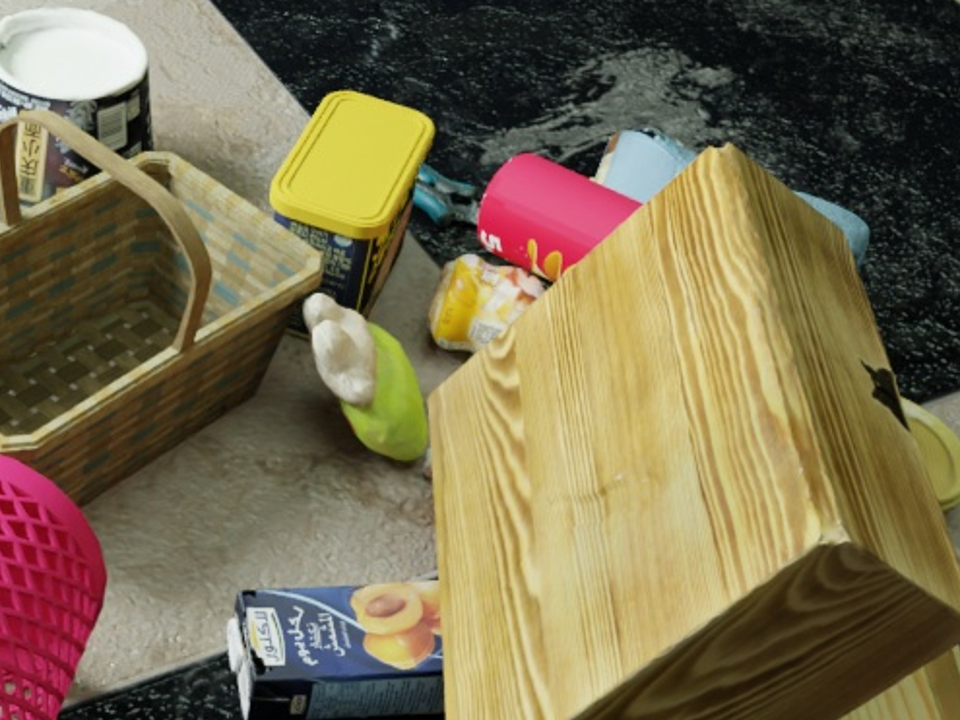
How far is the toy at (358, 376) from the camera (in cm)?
104.6
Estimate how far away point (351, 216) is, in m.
1.10
